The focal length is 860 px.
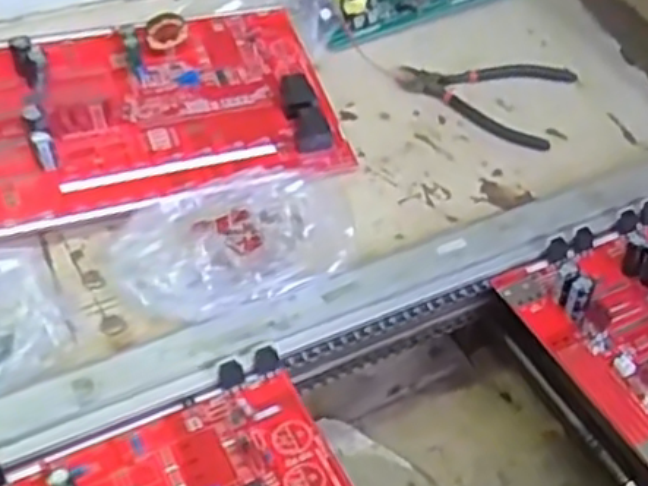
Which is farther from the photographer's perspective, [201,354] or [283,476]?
[201,354]

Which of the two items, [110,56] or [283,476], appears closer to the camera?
[283,476]

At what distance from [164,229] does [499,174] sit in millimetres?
278

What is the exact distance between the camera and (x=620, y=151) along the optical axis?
733 mm

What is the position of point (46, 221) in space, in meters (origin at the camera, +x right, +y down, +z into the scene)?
(-0.197, -0.015, 0.660)

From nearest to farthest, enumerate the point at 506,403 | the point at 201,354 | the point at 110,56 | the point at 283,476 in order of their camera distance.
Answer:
1. the point at 283,476
2. the point at 201,354
3. the point at 506,403
4. the point at 110,56

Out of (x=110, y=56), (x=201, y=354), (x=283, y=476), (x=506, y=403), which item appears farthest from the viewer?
(x=110, y=56)

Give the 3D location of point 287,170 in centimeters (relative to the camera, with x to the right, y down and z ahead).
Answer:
(-2.7, -5.6, 69.1)

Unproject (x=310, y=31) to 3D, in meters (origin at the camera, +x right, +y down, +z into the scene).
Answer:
(-0.010, -0.189, 0.792)

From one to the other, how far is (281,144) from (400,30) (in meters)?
0.218

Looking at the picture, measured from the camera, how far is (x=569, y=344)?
1.890 feet

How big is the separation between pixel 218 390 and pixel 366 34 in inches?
16.44

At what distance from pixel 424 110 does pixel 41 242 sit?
0.329 meters

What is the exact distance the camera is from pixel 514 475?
2.019ft

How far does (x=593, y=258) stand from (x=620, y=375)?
113 millimetres

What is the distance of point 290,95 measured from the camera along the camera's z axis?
74.3cm

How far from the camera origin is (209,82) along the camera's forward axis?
75.4cm

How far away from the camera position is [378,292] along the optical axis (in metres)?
0.597

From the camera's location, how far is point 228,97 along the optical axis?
0.746 meters

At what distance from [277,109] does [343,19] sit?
0.135 m

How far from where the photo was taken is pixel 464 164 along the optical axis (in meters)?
0.727

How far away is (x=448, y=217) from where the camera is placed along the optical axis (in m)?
0.682

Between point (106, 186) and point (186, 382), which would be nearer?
point (186, 382)
